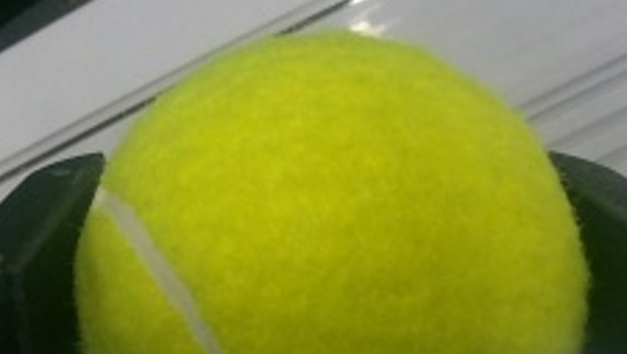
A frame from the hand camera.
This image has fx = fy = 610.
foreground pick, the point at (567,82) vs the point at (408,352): the point at (408,352)
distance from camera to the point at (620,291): 8cm
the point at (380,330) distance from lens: 6cm
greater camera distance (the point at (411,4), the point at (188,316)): the point at (411,4)
